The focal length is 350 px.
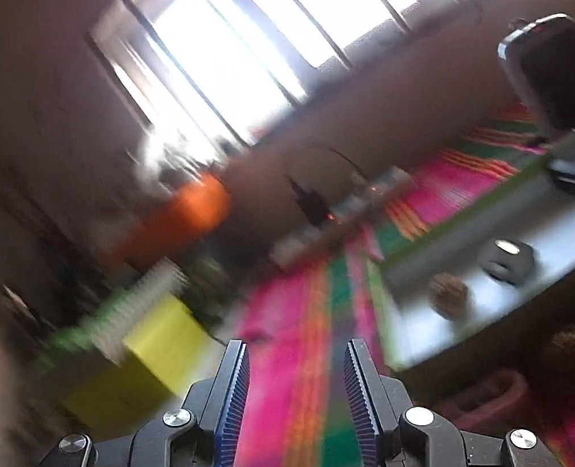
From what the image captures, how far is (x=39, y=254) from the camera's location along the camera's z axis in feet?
2.857

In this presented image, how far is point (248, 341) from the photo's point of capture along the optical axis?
0.433m

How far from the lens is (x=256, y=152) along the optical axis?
2.317 feet

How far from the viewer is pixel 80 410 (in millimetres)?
462

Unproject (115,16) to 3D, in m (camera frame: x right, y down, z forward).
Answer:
(-0.406, -0.522, 0.647)

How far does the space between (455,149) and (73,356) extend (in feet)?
2.201

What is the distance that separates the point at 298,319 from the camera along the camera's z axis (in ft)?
1.299

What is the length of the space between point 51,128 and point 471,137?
968 mm

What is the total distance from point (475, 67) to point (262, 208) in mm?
523

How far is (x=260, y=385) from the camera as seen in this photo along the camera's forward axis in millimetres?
324

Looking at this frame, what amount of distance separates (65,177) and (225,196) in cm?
46.6

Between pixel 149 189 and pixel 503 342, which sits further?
pixel 149 189

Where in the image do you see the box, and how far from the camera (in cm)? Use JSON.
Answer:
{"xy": [524, 328], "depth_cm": 15.2}

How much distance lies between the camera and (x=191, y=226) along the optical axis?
58.5 cm

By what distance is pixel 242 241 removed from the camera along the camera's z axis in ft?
2.415

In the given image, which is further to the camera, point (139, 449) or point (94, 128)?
point (94, 128)

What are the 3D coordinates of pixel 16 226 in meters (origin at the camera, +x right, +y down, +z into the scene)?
(-0.788, -0.036, 0.806)

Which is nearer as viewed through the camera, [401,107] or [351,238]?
[351,238]
